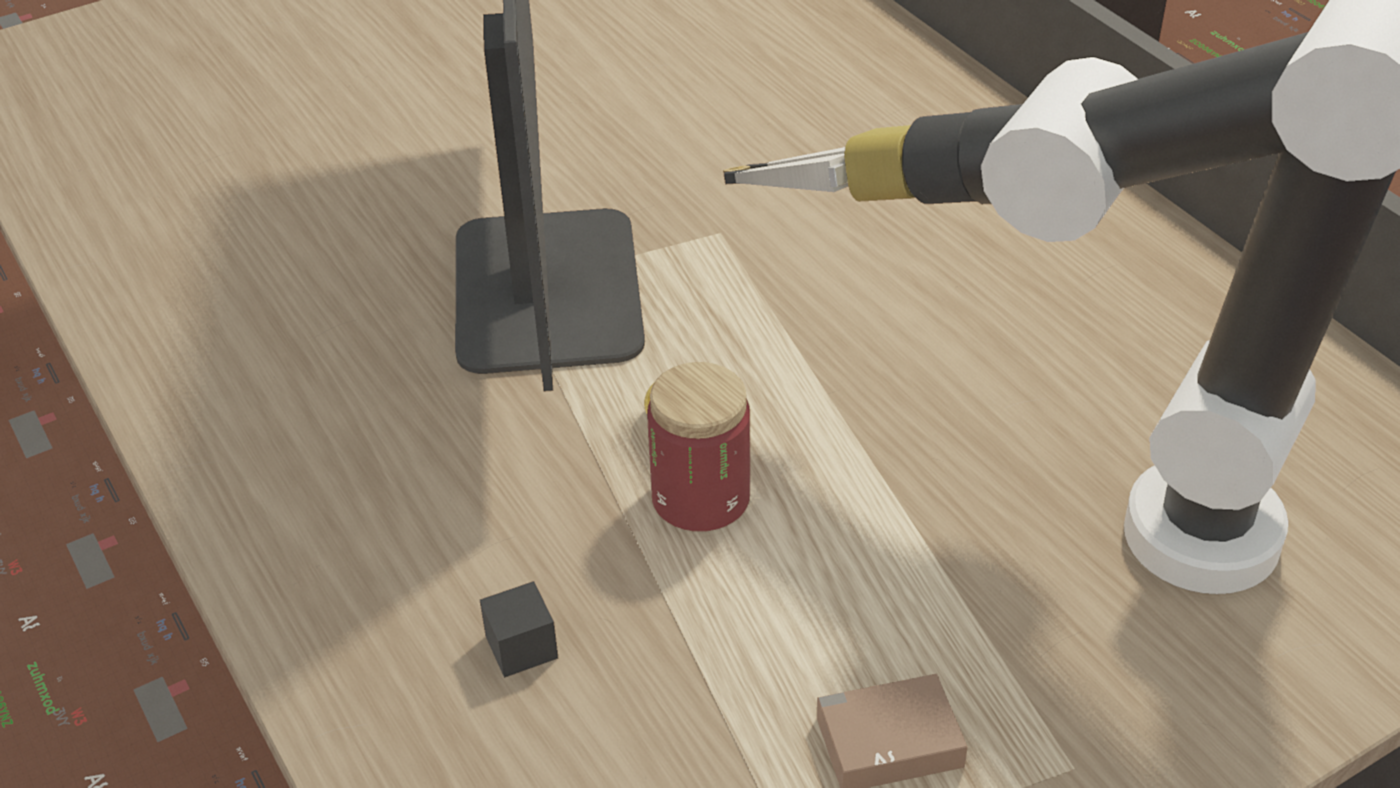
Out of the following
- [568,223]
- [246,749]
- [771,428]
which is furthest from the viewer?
[246,749]

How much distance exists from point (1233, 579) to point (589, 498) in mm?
510

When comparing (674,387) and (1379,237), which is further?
(1379,237)

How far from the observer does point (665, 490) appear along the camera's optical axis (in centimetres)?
134.7

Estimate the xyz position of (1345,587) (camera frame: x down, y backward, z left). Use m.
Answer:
(0.149, -1.319, -0.498)

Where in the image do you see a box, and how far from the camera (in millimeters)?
(891, 732), 1196 millimeters

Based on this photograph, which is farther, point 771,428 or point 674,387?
point 771,428

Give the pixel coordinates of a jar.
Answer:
(699, 446)

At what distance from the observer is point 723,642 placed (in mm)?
1289

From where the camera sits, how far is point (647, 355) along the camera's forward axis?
1528 millimetres

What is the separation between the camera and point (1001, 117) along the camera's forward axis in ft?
3.98

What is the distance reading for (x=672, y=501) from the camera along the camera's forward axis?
1.35 metres

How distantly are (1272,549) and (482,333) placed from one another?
69.7cm

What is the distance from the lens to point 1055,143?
3.781 ft

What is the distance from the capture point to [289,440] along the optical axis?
1.46 metres

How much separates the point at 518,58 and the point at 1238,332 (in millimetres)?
527

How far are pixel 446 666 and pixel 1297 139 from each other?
70.2 centimetres

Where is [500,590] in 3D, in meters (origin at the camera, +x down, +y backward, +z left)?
(0.153, -1.333, 0.156)

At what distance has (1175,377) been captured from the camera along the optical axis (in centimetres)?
149.5
